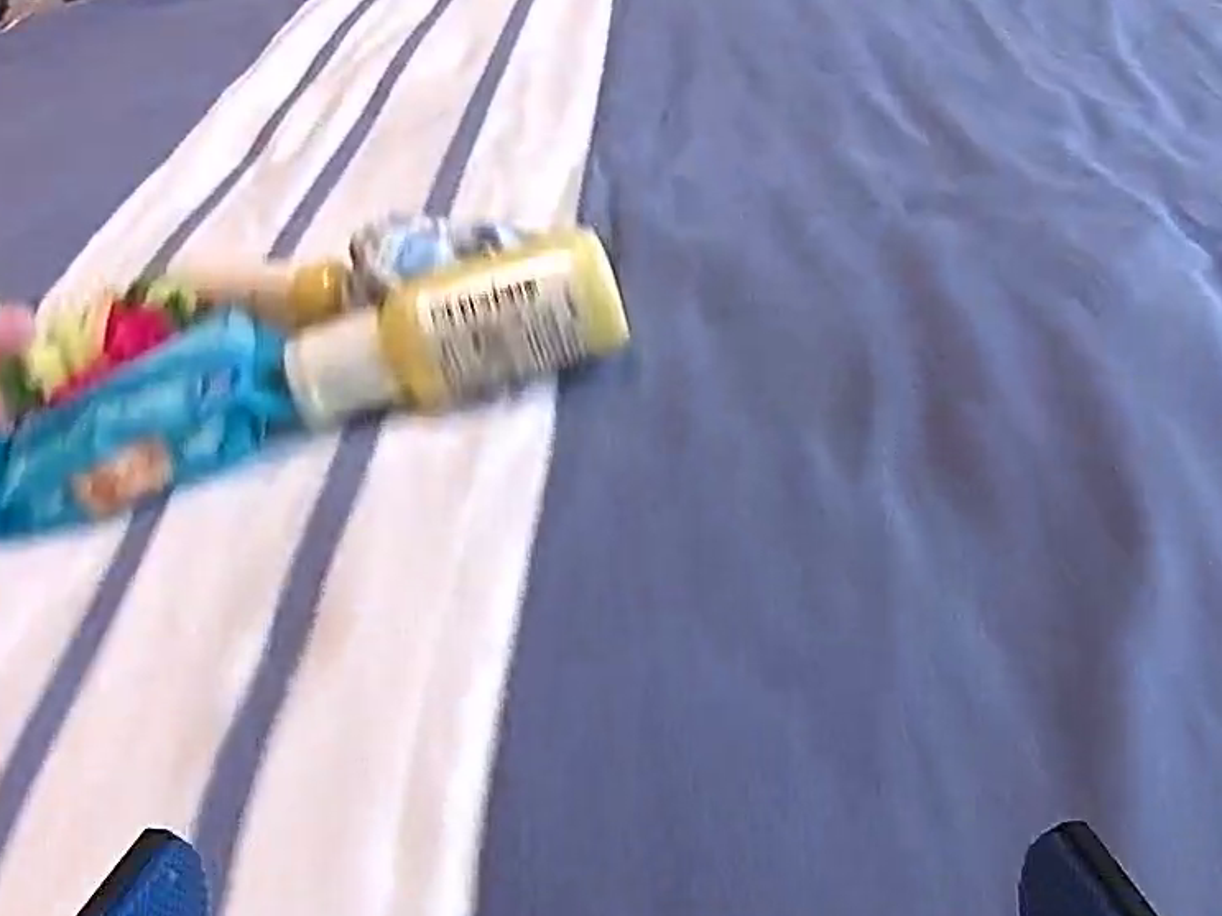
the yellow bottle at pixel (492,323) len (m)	0.081
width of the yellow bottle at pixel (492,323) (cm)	3.2
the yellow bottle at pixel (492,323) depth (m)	0.226
